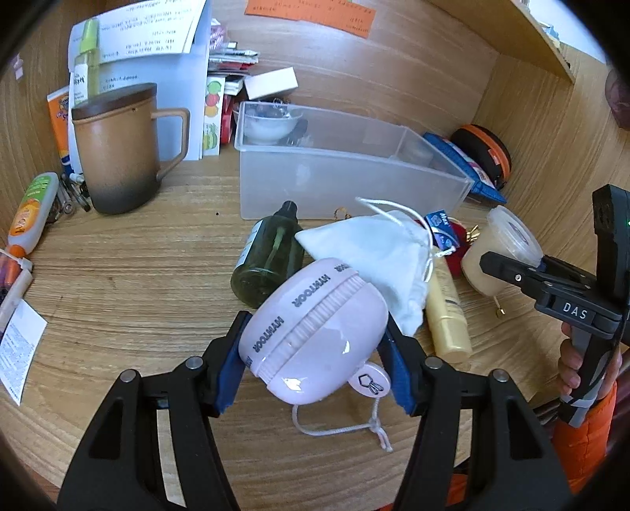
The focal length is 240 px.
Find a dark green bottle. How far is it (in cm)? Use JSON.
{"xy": [267, 256], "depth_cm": 13.8}
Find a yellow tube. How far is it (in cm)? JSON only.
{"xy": [445, 315], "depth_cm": 15.0}
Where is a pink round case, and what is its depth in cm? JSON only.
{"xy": [315, 330], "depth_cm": 7.3}
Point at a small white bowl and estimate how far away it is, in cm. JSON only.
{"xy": [267, 126], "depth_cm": 29.1}
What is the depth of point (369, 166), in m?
0.195
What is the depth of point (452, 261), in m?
0.229
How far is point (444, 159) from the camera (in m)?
0.267
